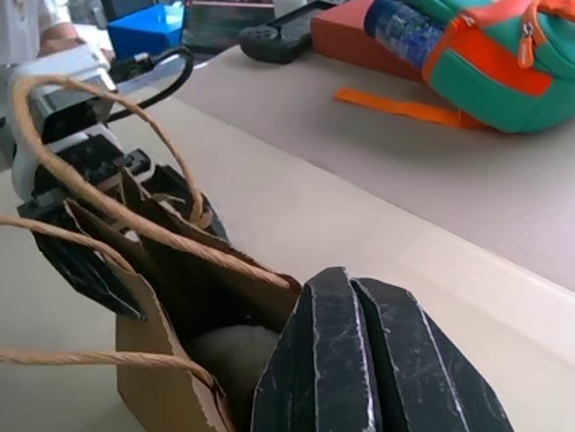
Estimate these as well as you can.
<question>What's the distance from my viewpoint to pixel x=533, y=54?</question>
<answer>41.7 cm</answer>
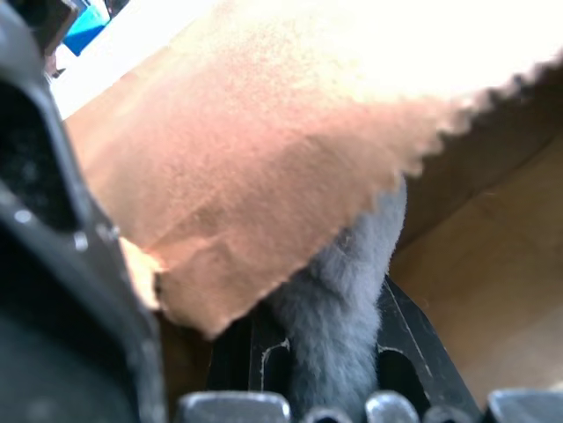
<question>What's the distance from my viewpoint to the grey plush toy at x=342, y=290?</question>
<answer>6.1 cm</answer>
